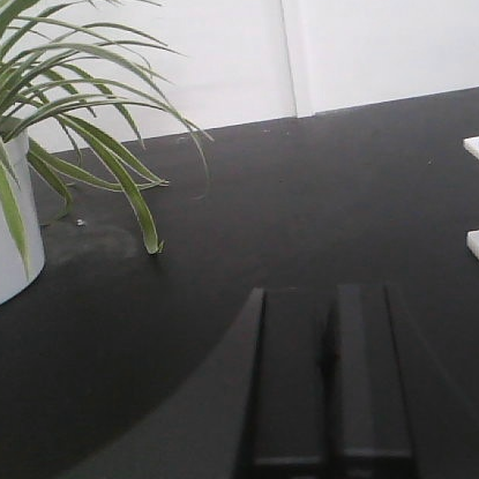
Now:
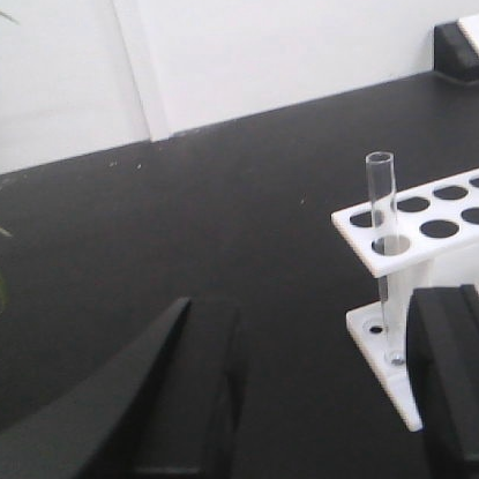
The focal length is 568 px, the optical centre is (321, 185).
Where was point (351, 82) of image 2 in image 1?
[478, 80]
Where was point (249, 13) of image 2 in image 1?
[392, 11]
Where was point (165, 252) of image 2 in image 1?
[311, 189]
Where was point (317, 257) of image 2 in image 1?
[442, 200]
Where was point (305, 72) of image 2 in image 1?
[436, 67]
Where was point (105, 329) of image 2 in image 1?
[266, 232]
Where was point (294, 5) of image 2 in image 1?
[433, 5]
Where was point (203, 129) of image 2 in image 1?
[341, 111]
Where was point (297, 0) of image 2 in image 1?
[435, 1]
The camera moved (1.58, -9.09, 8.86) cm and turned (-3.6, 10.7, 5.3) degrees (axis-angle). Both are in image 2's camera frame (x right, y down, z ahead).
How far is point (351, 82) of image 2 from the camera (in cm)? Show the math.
In image 1: (478, 80)
Lens distortion: small
With the camera's turn undone = (478, 80) rotated by (3.6, -10.7, -5.3) degrees = (358, 37)
Parallax in y = 37 - 82 = -45 px
Pixels from centre = 37 - 185 = -148 px
Depth = (focal length * move down - pixels from centre * move ahead) / parallax = (568 * (-9.09) - (-148) * 8.86) / (-45) = (-5163.12 - (-1311.28)) / (-45) = -3851.84 / (-45) = 85.6 cm
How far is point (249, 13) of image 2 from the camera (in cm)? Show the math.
In image 1: (392, 11)
Lens distortion: small
With the camera's turn undone = (392, 11) rotated by (3.6, -10.7, -5.3) degrees = (268, -29)
Parallax in y = -29 - 13 = -42 px
Pixels from centre = -29 - 185 = -214 px
Depth = (focal length * move down - pixels from centre * move ahead) / parallax = (568 * (-9.09) - (-214) * 8.86) / (-42) = (-5163.12 - (-1896.04)) / (-42) = -3267.08 / (-42) = 77.8 cm
